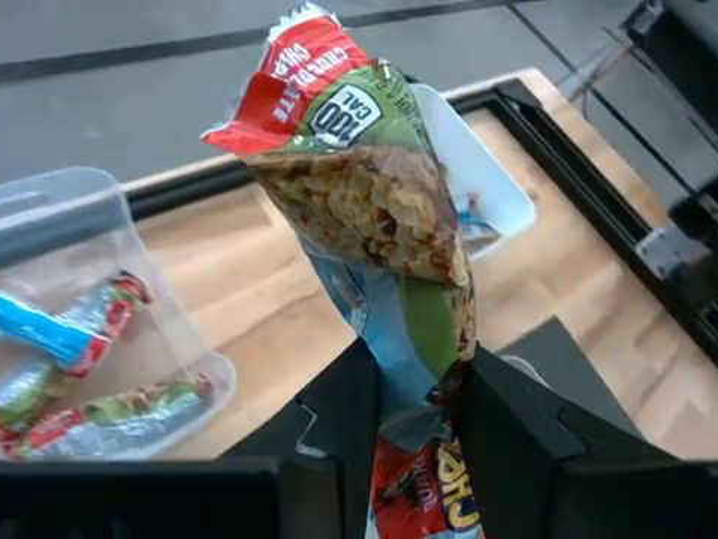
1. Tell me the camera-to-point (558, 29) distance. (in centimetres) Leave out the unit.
278.6
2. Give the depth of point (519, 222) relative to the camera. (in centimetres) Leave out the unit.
49.3
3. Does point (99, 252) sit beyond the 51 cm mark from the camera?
No.
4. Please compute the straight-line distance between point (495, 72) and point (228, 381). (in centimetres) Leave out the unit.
233.6
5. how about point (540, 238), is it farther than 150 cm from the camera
No.
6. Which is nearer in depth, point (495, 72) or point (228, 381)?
point (228, 381)
